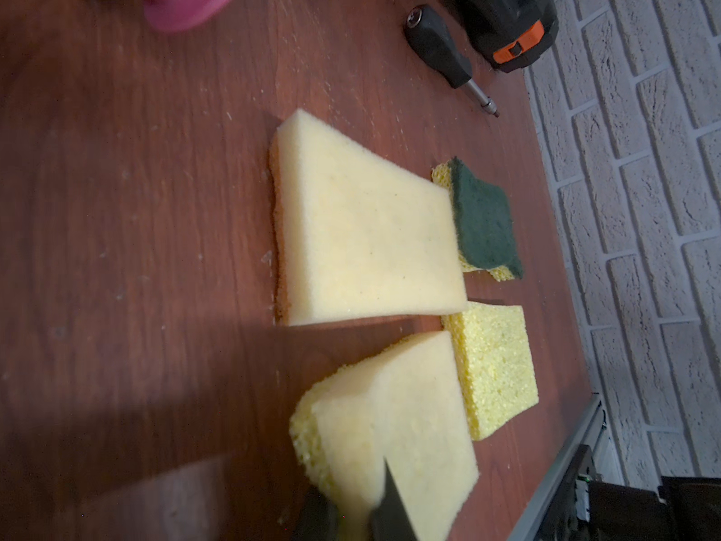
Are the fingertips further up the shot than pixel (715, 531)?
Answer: yes
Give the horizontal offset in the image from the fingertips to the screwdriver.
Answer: right 0.054 m
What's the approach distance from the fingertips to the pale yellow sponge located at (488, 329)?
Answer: 0.106 m
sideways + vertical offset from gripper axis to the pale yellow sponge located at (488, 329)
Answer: right 0.091 m, down 0.033 m
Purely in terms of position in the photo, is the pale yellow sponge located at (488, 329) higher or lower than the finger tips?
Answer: higher
